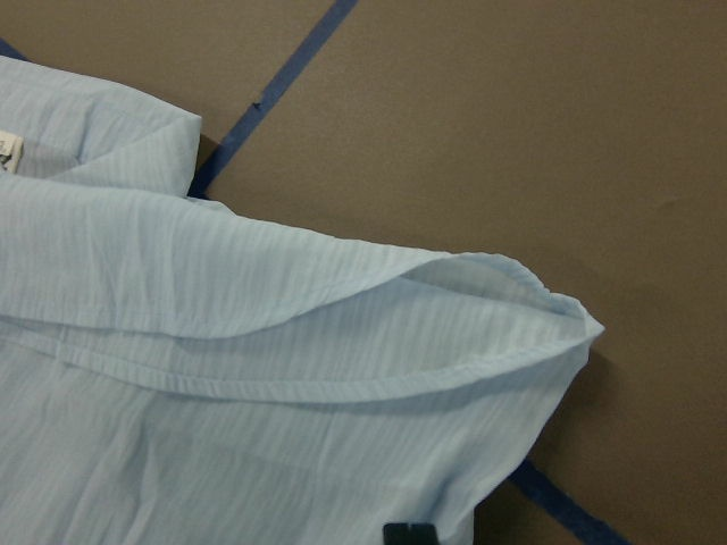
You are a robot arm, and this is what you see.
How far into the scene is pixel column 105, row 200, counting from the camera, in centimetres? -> 21.4
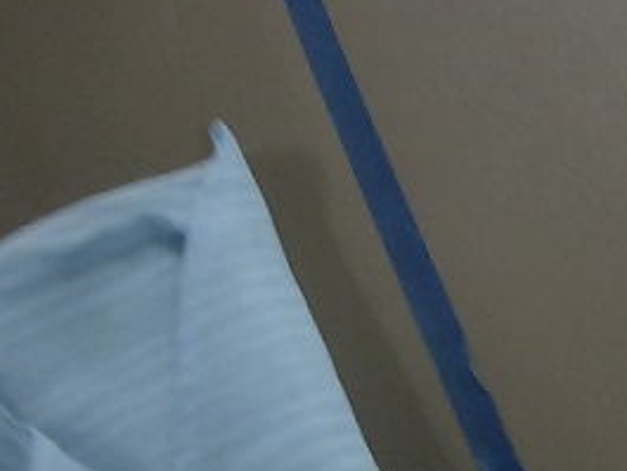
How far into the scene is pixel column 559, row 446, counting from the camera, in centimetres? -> 25.7
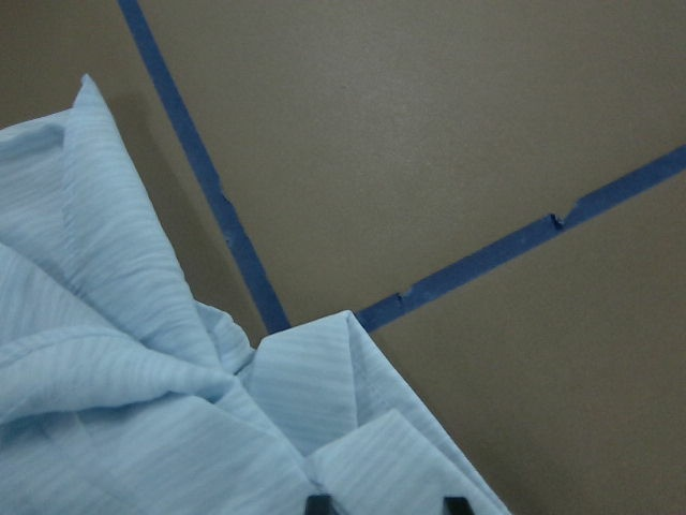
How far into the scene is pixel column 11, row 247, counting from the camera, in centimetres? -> 22.0
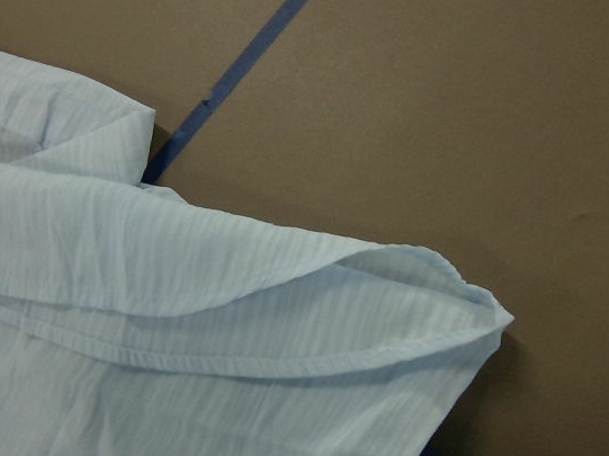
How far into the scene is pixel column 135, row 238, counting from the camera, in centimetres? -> 21.9
